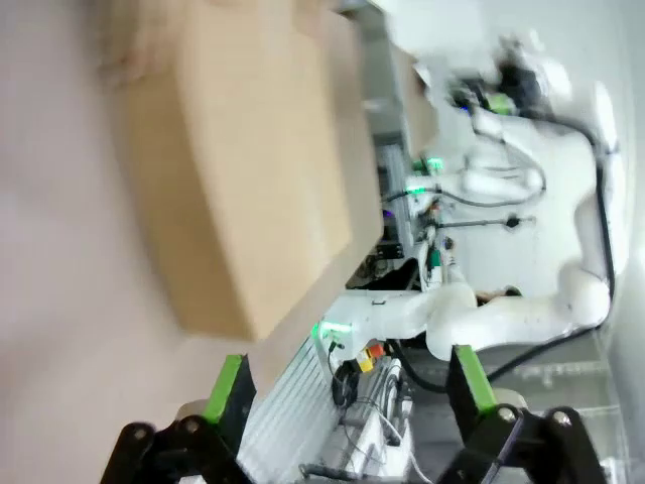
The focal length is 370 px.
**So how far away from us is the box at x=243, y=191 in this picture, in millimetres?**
321

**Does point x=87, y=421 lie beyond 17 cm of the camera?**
Yes

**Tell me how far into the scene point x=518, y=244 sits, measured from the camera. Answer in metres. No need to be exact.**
2.97

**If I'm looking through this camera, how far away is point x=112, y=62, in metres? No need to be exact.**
0.28

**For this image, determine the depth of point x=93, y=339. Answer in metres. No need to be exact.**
0.27

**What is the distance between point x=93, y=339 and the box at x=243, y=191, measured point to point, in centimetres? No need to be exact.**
19

